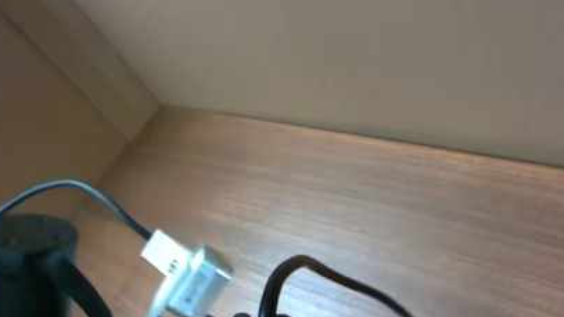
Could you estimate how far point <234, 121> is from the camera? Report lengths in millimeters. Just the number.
825
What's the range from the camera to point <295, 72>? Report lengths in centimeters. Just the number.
63.9
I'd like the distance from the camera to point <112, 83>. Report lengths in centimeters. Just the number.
89.1
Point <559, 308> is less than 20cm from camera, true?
no
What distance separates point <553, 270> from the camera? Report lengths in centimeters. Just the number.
44.3
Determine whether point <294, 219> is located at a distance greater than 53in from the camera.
no
